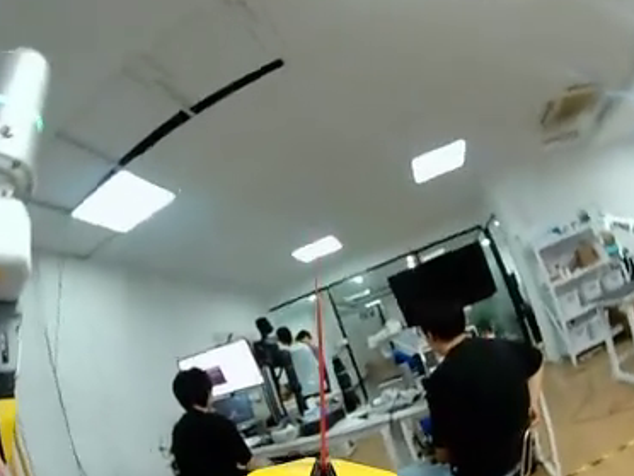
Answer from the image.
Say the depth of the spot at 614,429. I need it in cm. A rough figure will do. 145 cm from the camera.
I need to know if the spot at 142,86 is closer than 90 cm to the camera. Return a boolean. false
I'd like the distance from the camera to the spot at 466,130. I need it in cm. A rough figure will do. Somewhere near 316 cm.
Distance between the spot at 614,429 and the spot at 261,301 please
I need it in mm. approx 5043 mm
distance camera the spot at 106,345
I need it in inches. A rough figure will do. The spot at 106,345 sits about 105 in away.
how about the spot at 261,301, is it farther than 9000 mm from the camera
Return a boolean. false
